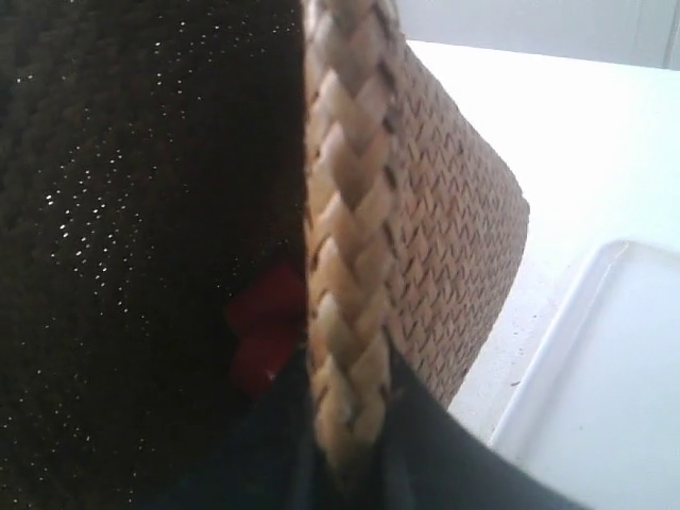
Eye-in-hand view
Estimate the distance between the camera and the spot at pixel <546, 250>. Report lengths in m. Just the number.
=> 0.486
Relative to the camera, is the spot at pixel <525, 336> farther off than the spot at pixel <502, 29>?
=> No.
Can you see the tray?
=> Yes.
